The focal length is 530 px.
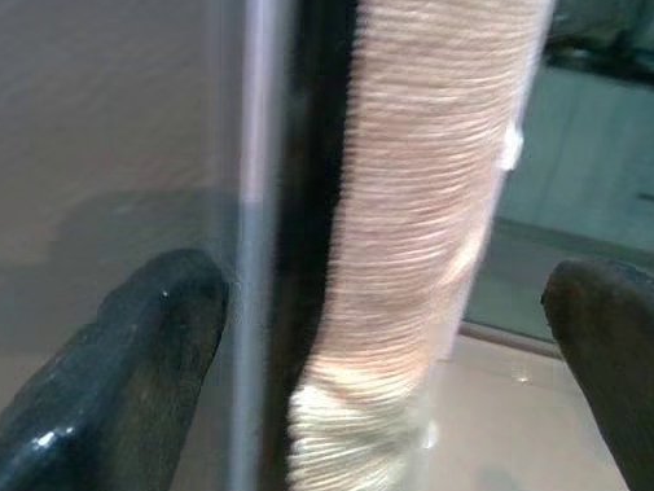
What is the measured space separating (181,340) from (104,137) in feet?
0.16

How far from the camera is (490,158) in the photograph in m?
0.10

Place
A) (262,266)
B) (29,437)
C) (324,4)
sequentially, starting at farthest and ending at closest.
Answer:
(262,266)
(324,4)
(29,437)

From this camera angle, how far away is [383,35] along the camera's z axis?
84 millimetres

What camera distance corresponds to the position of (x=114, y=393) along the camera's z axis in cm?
6.3

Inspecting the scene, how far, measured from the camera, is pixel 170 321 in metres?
0.08

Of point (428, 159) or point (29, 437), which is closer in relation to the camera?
point (29, 437)

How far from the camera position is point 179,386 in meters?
0.08

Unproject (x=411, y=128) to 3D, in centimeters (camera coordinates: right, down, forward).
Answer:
(1.5, -2.1, 9.5)

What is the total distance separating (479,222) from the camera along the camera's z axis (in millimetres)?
113

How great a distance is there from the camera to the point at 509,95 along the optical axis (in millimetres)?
97

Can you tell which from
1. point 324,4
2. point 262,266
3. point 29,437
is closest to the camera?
point 29,437

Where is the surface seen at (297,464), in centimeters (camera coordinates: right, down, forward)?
(-0.7, 5.2, 12.8)

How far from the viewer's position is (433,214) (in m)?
0.10

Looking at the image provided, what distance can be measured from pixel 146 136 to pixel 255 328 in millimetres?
45

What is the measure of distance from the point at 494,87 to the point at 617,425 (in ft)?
0.20

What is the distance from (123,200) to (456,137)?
71mm

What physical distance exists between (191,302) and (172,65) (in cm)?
4.4

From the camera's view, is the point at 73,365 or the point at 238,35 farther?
the point at 238,35

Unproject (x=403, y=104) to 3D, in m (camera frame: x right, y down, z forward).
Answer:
(0.014, -0.025, 0.092)

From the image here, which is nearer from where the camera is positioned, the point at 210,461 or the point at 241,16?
the point at 241,16

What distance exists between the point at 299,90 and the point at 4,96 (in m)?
0.06

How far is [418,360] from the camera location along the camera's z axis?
0.12 meters
